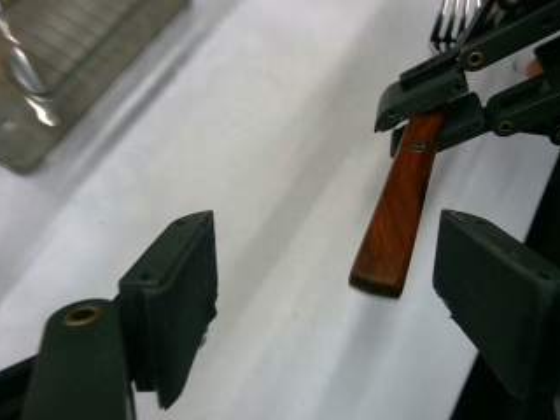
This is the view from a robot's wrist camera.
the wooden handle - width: 1.4 cm.
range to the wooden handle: 12.0 cm.
